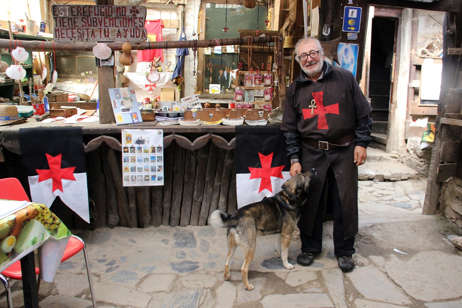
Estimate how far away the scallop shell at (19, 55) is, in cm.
402.0
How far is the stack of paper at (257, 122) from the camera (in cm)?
403.5
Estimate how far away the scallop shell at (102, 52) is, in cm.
387.1
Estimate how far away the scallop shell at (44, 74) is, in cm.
641.6
